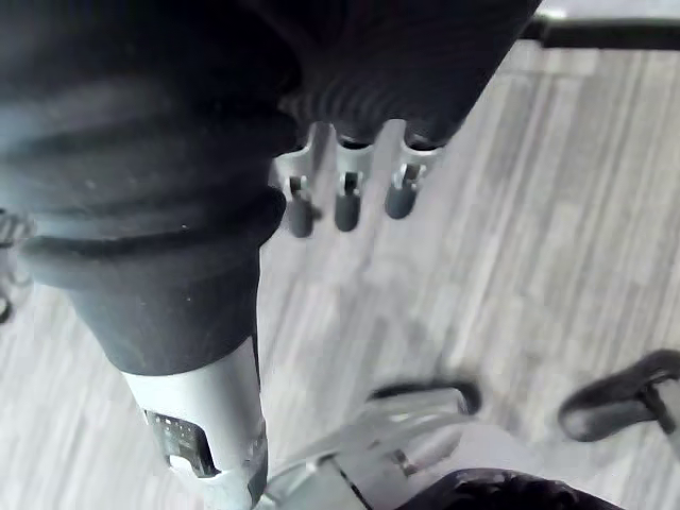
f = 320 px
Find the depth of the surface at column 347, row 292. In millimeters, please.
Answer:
Along the camera's viewing axis, the surface at column 347, row 292 is 671 millimeters out.
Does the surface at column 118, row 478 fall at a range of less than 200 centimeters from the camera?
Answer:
yes
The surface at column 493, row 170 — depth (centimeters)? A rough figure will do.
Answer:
Looking through the camera, the surface at column 493, row 170 is about 60 centimeters away.
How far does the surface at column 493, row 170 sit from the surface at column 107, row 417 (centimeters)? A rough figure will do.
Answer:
In the real scene, the surface at column 107, row 417 and the surface at column 493, row 170 are separated by 112 centimeters, point to point.
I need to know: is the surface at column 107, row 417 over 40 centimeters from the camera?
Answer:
yes
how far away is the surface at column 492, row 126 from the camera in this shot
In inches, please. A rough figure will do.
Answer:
Along the camera's viewing axis, the surface at column 492, row 126 is 24 inches out.
